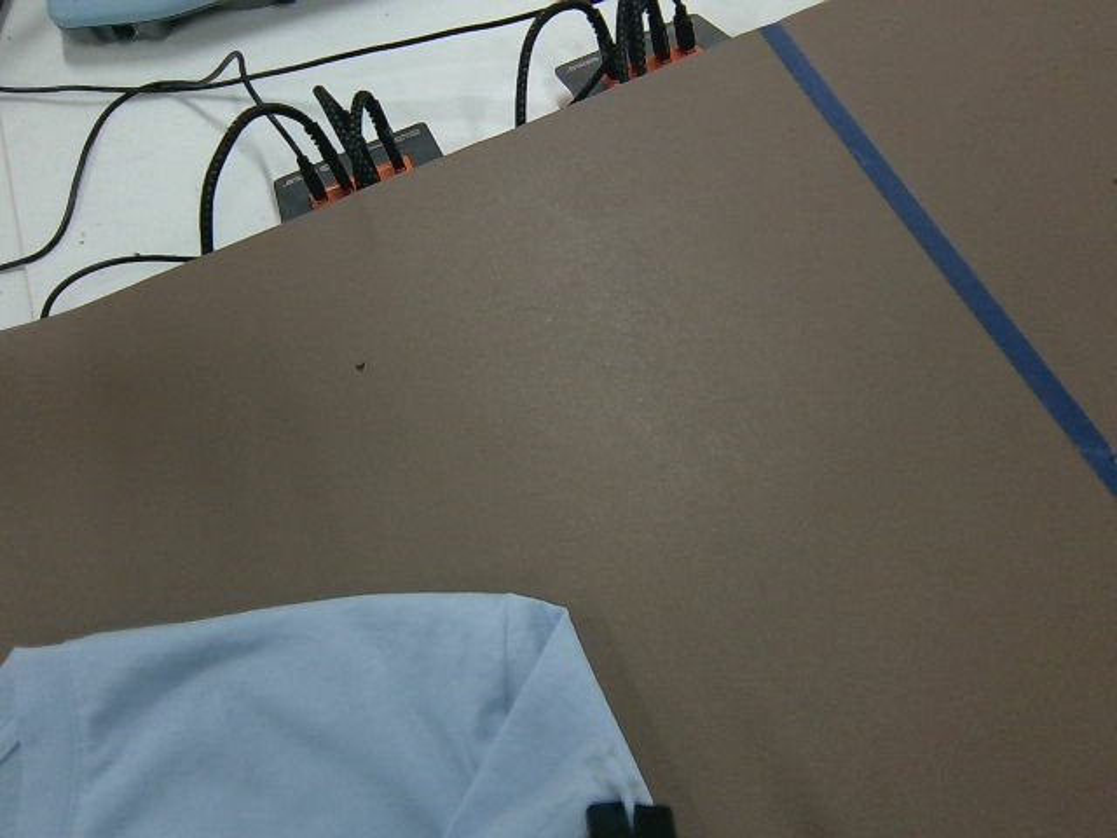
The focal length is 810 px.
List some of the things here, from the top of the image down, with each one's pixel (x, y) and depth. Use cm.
1. black cable: [683, 23], 43.9 cm
2. black cable: [608, 49], 43.7 cm
3. black cable: [363, 102], 39.3 cm
4. black cable: [363, 170], 36.9 cm
5. black cable: [206, 203], 35.4 cm
6. blue tape strip: [1013, 343], 28.4 cm

